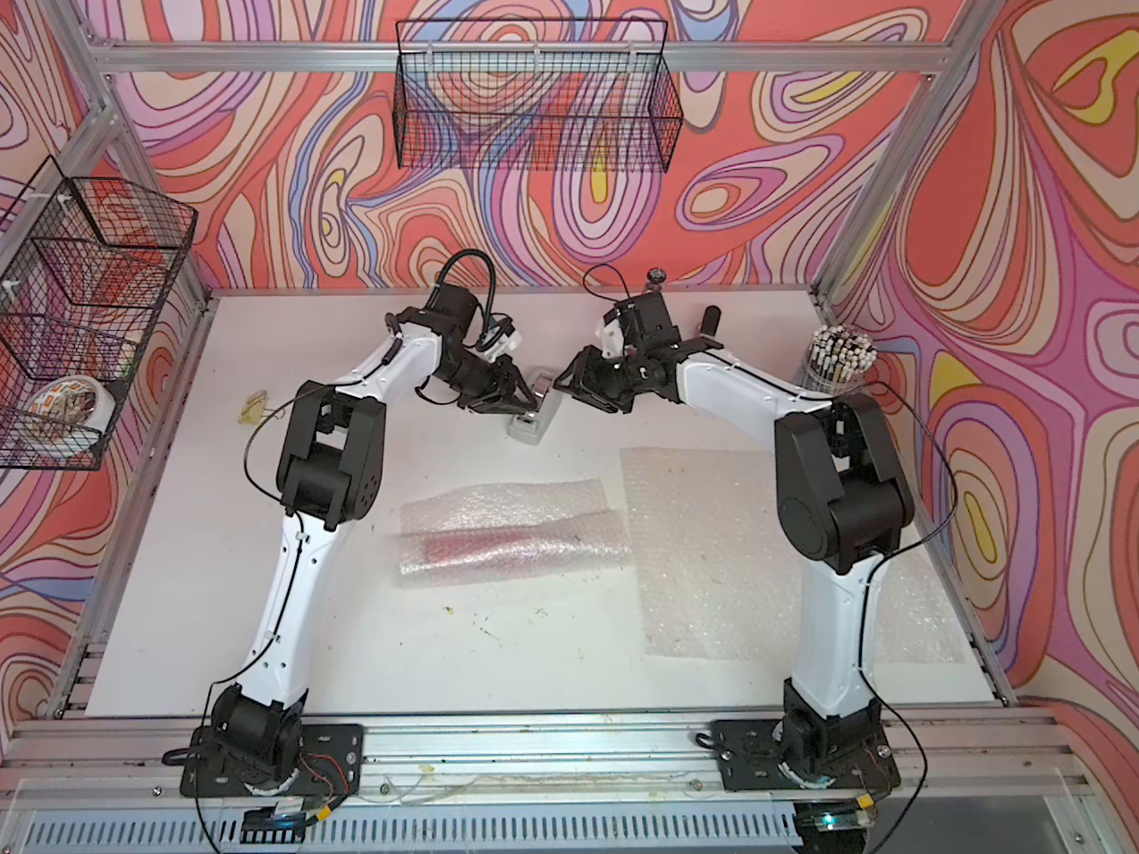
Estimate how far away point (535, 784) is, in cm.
74.1
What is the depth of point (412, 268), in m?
1.227
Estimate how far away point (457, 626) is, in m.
0.853
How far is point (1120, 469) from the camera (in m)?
0.687
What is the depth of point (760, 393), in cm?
63.1
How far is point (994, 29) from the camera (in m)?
0.861
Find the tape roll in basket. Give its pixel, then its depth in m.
(83, 400), 0.730 m
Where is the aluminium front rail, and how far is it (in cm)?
(639, 792), 73.4 cm
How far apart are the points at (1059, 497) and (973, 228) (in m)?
0.359
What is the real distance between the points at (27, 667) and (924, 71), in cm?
141.6
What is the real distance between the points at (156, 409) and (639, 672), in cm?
86.5
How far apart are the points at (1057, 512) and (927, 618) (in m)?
0.200
